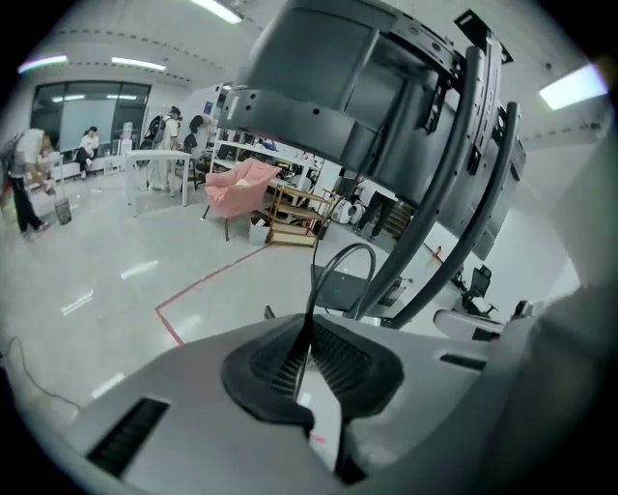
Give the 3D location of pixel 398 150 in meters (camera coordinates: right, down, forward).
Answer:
(0.210, -0.223, 0.274)

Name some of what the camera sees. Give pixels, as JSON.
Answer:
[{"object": "black curved-tube screen stand", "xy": [466, 145]}, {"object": "thin black rubber cable", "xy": [312, 298]}]

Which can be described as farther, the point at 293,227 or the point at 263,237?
the point at 293,227

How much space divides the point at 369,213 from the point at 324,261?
1225mm

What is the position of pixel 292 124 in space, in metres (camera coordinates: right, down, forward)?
(-0.035, -0.262, 0.261)

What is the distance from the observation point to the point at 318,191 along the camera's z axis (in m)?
2.236

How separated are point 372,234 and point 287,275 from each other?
68.57 inches

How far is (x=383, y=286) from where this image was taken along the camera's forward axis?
1.149ft

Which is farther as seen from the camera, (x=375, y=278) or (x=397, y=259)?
(x=375, y=278)

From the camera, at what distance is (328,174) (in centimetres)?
211.5

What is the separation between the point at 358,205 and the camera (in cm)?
284.8

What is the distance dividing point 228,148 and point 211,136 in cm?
277.6

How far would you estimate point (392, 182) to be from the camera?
1.001 ft

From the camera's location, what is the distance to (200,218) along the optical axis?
5.561ft

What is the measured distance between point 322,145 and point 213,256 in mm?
1409

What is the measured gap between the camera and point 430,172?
28.2 centimetres

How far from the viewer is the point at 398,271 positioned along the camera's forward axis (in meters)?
0.324

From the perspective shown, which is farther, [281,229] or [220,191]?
[281,229]
